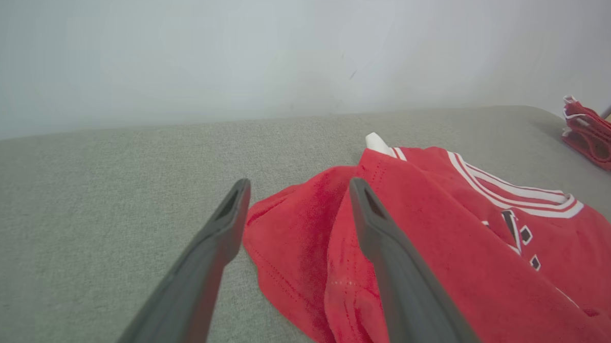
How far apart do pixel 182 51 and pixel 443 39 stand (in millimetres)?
502

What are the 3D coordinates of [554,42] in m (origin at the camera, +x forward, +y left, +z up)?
(0.623, -0.646, 0.336)

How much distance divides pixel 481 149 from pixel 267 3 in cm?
38.0

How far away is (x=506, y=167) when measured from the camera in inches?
12.92

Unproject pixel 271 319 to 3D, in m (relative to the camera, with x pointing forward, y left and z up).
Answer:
(0.157, 0.022, -0.097)

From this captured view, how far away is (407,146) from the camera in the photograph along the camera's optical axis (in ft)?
1.08

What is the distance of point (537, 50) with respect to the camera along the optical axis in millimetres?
623

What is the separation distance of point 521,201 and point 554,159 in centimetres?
18.8

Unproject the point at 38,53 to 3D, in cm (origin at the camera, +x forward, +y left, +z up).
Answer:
(30.9, 36.6, 16.4)

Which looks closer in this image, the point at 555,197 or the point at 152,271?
the point at 152,271

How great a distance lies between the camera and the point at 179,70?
0.39m

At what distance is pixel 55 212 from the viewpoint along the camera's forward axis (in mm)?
188

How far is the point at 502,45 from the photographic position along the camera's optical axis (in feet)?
1.89

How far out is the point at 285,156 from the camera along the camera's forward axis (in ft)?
0.91

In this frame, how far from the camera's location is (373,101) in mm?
565

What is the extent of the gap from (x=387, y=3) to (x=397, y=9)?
2.6 centimetres

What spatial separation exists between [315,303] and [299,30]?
40.9 cm

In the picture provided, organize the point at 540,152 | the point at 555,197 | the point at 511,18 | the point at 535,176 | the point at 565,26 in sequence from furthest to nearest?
1. the point at 565,26
2. the point at 511,18
3. the point at 540,152
4. the point at 535,176
5. the point at 555,197

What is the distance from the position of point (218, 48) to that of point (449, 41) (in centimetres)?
46.9

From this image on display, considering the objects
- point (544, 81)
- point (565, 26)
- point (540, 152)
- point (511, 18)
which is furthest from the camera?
point (544, 81)

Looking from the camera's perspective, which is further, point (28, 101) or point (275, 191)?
point (28, 101)

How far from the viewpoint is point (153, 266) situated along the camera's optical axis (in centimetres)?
16.8

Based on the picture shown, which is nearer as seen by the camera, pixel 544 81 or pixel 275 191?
pixel 275 191
